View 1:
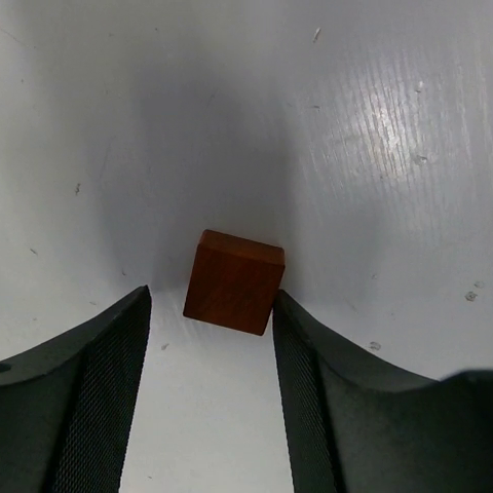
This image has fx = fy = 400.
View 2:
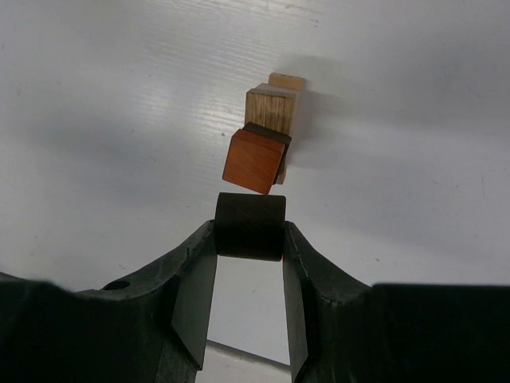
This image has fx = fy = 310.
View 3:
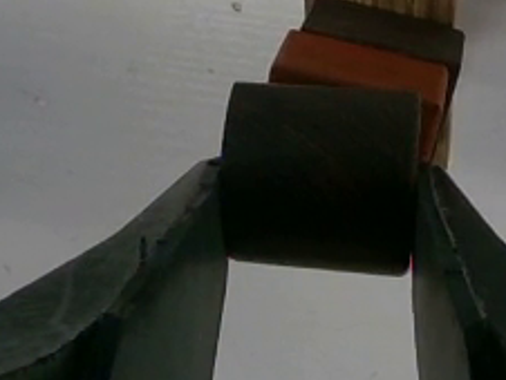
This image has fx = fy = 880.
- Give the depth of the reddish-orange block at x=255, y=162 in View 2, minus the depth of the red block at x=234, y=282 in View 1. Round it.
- 0.04 m
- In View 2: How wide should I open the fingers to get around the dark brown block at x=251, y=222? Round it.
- 0.03 m
